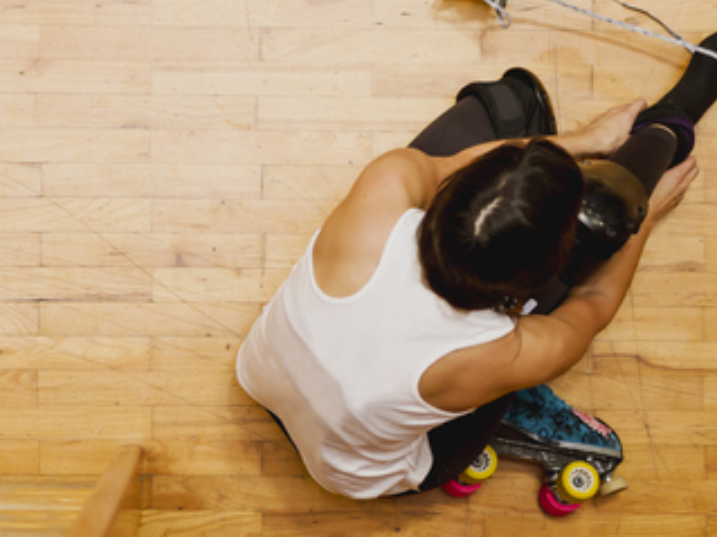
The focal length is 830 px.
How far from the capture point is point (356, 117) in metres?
2.28

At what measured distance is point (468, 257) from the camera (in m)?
1.44

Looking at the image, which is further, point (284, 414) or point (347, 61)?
point (347, 61)

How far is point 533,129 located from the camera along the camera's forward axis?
219 centimetres

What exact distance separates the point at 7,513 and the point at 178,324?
744 mm

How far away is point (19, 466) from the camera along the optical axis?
2168 mm

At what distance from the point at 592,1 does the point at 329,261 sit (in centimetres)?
131

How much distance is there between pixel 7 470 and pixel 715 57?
221cm

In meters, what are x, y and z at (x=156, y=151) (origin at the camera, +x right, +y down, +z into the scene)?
(-0.56, -0.32, 2.20)

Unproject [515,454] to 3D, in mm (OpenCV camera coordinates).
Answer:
(402, 492, 2353)

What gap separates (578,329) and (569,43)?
2.94 feet

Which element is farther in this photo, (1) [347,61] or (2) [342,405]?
(1) [347,61]

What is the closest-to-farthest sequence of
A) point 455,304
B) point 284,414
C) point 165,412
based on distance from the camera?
point 455,304
point 284,414
point 165,412

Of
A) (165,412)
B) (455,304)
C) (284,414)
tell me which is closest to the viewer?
(455,304)

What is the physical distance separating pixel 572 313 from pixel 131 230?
1128mm

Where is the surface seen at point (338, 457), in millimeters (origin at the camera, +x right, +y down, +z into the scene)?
(-52, 402, 1824)

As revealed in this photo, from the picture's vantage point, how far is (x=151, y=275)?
7.27 feet

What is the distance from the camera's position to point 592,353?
2412 millimetres

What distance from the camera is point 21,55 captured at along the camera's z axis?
2.13 meters

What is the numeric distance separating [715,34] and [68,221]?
6.00ft

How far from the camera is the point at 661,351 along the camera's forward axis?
96.9 inches

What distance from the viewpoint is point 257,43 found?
223 cm
